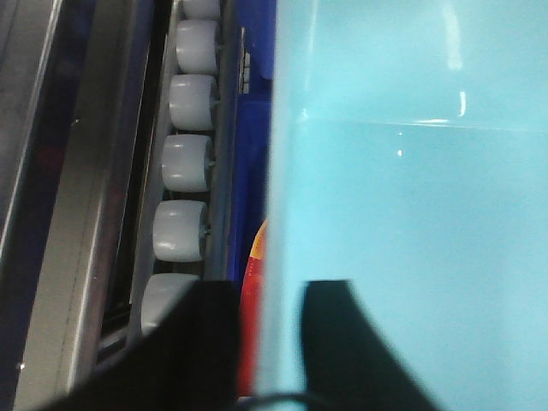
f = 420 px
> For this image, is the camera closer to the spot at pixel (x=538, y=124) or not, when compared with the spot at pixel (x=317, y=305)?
nope
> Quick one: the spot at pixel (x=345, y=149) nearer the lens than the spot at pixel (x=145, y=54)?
yep
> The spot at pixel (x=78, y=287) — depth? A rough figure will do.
24cm
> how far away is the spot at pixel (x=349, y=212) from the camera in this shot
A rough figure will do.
22cm
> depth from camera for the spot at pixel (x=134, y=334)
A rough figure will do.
26cm
